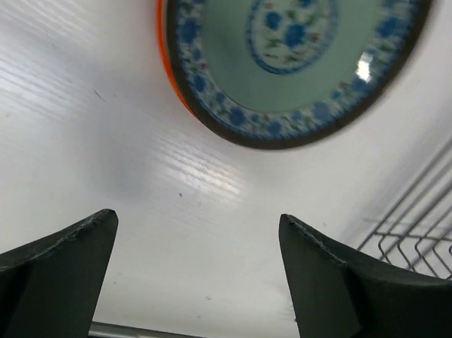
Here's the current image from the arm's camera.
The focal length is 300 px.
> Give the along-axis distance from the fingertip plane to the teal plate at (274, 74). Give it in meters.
0.093m
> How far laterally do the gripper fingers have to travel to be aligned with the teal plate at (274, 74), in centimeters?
4.7cm right
